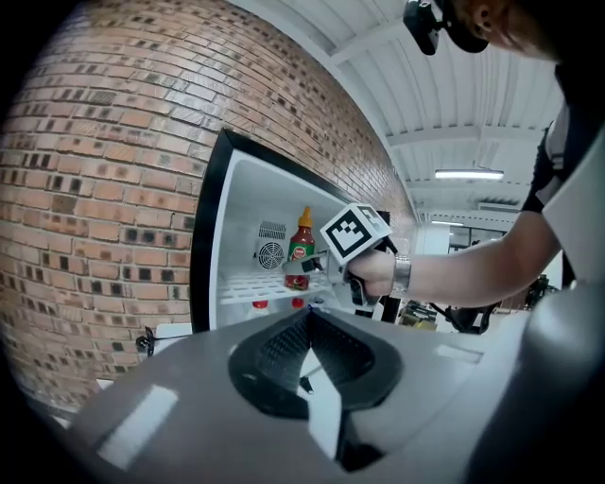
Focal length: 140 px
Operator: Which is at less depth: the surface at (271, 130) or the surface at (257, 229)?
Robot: surface at (257, 229)
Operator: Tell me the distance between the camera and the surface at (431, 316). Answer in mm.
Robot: 1473
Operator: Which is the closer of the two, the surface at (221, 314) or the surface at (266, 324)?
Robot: surface at (266, 324)
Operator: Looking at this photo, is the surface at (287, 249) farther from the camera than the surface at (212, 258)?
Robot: Yes.
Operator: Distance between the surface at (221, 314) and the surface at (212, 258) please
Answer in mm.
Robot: 288
